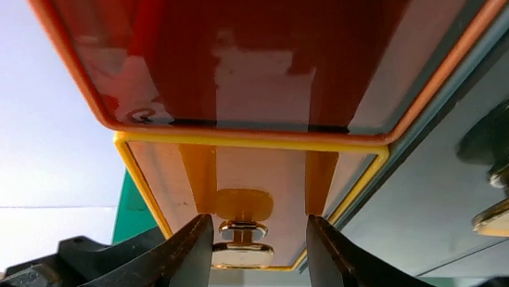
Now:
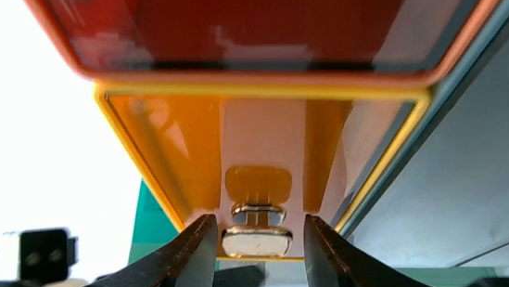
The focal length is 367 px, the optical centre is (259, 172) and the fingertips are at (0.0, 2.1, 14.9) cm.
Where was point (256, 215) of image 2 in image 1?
[241, 232]
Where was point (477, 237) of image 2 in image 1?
[435, 252]
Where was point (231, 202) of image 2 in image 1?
[220, 219]
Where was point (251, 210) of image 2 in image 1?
[237, 228]
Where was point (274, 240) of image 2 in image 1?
[257, 254]
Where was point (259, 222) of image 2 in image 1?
[244, 238]
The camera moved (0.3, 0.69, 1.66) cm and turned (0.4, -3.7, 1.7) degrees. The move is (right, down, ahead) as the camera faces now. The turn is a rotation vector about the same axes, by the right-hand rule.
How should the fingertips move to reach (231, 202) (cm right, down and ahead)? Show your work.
Same point in image 1: (220, 219)
Lens distortion: too large to triangulate
Depth: about 13.7 cm
Right of the camera = (x - centre x) * depth / focal length = (231 - 259) * 13.7 / 367 = -1.0 cm
Down from the camera = (y - centre y) * depth / focal length = (202 - 172) * 13.7 / 367 = 1.1 cm
Offset = (right, down, depth) - fingertips = (-1.0, 1.1, 13.7) - (0.0, 2.1, 14.9) = (-1.0, -1.0, -1.2) cm
If I closed now, would that point be between the fingertips? maybe
